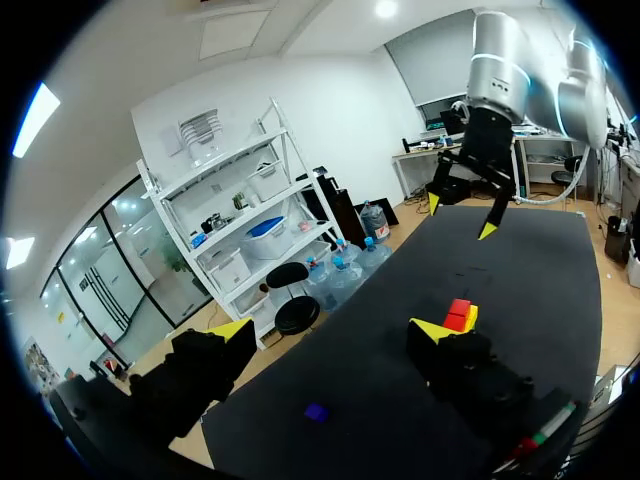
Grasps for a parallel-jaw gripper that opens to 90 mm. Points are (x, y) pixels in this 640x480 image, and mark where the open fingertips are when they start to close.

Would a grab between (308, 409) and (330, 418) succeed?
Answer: Yes

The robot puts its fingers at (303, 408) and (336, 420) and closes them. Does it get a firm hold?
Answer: Yes

